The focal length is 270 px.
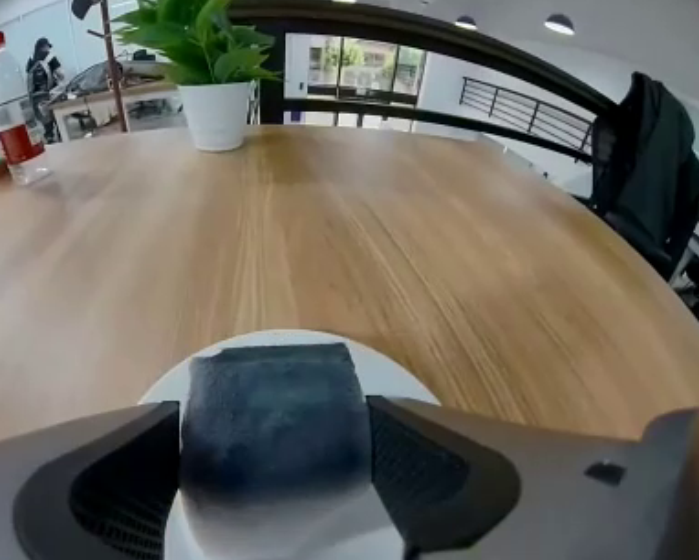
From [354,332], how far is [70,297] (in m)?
0.189

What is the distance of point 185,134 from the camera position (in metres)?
0.388

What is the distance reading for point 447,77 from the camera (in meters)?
6.459

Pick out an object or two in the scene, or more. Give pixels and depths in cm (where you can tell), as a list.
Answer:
- potted plant (198, 41): 22.4 cm
- bottle (11, 108)
- small dark blue-grey block (273, 414)

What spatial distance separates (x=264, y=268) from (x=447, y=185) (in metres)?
0.293

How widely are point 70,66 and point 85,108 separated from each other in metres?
4.046

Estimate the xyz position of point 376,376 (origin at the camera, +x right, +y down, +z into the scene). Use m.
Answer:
(0.014, 0.047, 0.135)

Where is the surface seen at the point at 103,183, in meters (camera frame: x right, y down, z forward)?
(-0.285, -0.117, 0.232)

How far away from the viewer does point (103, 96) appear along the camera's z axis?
0.867 m

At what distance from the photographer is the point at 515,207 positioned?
0.366 meters

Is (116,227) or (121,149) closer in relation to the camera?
(116,227)

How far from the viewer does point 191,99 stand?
0.273m

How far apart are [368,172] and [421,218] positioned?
112mm

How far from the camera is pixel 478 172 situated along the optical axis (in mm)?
444

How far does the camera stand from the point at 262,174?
299 millimetres

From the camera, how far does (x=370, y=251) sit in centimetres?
22.6

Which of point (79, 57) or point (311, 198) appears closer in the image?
point (311, 198)

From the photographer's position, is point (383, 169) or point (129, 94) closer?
point (383, 169)
